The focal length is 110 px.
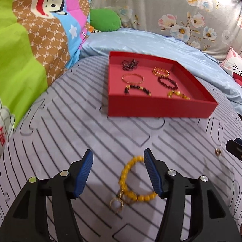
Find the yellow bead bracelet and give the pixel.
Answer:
(132, 181)

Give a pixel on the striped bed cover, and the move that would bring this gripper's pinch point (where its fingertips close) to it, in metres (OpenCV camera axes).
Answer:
[61,134], offset (-0.090, -0.014, 0.033)

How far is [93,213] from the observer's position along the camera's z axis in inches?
3.98

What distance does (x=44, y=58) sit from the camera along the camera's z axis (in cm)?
21.6

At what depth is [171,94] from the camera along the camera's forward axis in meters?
0.26

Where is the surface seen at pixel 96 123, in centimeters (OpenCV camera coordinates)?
(-4.0, 0.4, 18.5)

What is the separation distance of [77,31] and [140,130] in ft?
1.47

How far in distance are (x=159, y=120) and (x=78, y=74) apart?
0.793 feet

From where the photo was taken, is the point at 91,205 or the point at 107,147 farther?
the point at 107,147

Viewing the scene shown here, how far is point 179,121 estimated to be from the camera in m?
0.21

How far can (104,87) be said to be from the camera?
0.25 m

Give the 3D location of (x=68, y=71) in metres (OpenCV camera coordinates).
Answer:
(-0.158, -0.153, 0.300)

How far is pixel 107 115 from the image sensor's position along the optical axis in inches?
7.82

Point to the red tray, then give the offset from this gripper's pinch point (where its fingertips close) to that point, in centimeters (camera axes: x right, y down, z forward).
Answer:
(154,107), offset (6.1, -5.6, 5.4)

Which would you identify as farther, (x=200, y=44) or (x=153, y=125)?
(x=200, y=44)

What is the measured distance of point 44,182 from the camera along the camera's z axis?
2.51 inches

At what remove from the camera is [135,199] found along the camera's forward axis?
11.7 cm

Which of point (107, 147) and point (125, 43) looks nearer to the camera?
point (107, 147)

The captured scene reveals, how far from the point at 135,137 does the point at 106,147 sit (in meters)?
0.05

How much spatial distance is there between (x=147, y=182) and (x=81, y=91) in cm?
21.6
